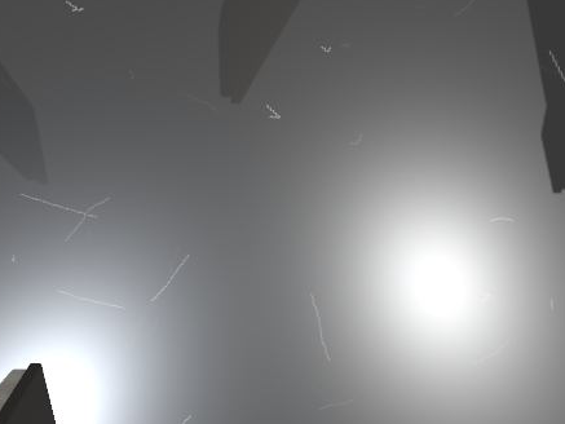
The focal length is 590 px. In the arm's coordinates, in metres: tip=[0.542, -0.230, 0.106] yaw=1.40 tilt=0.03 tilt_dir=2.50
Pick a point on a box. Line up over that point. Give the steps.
Box: pixel (334, 203)
Going straight down, the gripper lands at: (355, 270)
Error right in the image ≈ -0.006 m
Error up in the image ≈ 0.017 m
Image right, in the arm's axes = (cos(yaw), sin(yaw)) = (cos(1.40), sin(1.40)) = (0.170, 0.985)
Image up, in the arm's axes = (-sin(yaw), cos(yaw)) = (-0.985, 0.170)
Move = error right · image right + error up · image up = -0.006 · (0.170, 0.985) + 0.017 · (-0.985, 0.170) = (-0.018, -0.003) m
Target = tip + move = (0.542, -0.230) + (-0.018, -0.003) = (0.524, -0.233) m
Length of the move = √((-0.018)² + (-0.003)²) = 0.018 m
Lined up already (within 0.02 m)? 0.018 < 0.02, so yes
